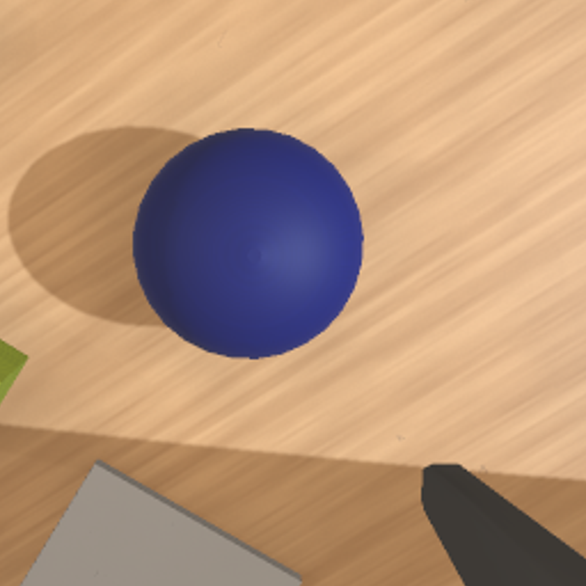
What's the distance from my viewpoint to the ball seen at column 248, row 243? About 16.6 cm from the camera.
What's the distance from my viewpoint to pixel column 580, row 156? About 24.2 cm from the camera.
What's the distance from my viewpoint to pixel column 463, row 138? About 23.6 cm from the camera.
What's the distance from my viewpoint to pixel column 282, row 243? About 16.7 cm from the camera.
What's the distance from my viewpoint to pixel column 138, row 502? About 23.6 cm from the camera.
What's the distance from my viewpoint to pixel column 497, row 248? About 24.3 cm from the camera.
